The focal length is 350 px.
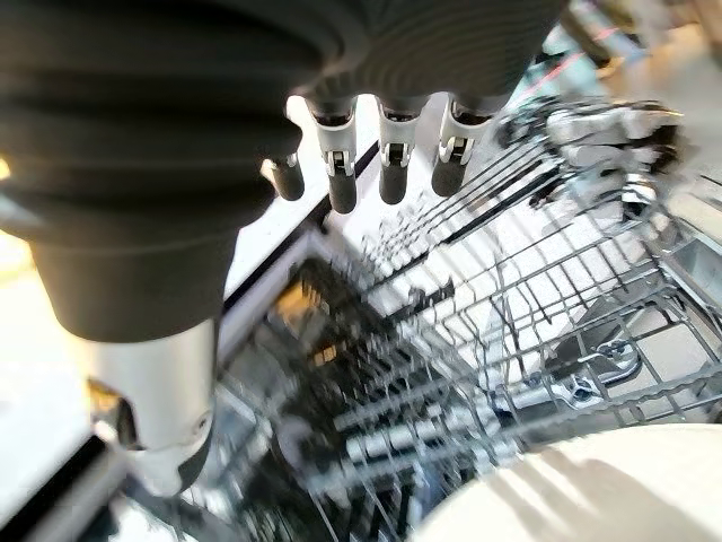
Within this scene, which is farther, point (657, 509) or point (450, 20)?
point (657, 509)

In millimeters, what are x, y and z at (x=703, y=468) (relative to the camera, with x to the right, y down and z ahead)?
(160, 81, 156)

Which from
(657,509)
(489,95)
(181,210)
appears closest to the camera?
(181,210)

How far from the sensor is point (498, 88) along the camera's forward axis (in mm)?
80

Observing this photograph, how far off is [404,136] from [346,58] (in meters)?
0.09

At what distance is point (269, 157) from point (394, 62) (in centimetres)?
3.1

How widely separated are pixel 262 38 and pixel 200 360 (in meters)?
0.08

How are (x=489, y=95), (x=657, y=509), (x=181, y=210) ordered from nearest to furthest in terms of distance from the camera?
(x=181, y=210)
(x=489, y=95)
(x=657, y=509)

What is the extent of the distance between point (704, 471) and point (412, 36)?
0.702ft

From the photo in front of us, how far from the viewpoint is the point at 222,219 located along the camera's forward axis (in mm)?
65

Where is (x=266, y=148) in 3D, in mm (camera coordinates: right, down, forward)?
(-14, -24, 63)

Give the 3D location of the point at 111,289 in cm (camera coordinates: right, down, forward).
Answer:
(-4.4, 0.1, 6.8)

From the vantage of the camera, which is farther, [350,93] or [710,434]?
[710,434]

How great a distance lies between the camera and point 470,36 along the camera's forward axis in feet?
0.22

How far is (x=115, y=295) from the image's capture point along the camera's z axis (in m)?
0.07

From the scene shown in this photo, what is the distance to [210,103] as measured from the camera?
0.172 feet

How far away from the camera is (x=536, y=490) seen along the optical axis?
0.19 meters

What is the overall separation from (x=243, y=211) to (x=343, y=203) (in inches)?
4.99

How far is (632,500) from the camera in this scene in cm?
16.6

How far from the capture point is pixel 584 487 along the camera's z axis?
18.1cm

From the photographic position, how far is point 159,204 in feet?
0.19

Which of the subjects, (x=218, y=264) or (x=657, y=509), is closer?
(x=218, y=264)

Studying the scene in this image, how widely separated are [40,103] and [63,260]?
0.03 meters
